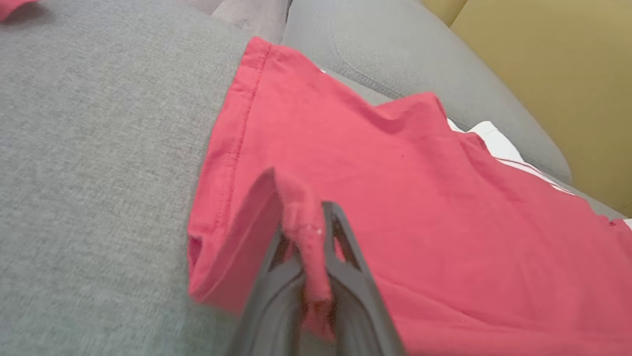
Prompt: Need the closer of pixel (291, 106) and pixel (425, 261) to the camera.
Response: pixel (425, 261)

Prompt: How far do you reckon pixel (585, 222) is from pixel (425, 261) (cm)? Round it.
Response: 20 centimeters

Prompt: In this image, is pixel (598, 128) over 36 centimeters away from the camera?
Response: yes

Prompt: How far from the camera would you say pixel (79, 158) is (cm)? Round it.
Response: 16 centimeters

Prompt: distance from camera to pixel (585, 222) (cm)? Round it.
Response: 32 centimeters

Prompt: From this vantage point, how far off is pixel (623, 304) (cm)? Round it.
Response: 25 centimeters

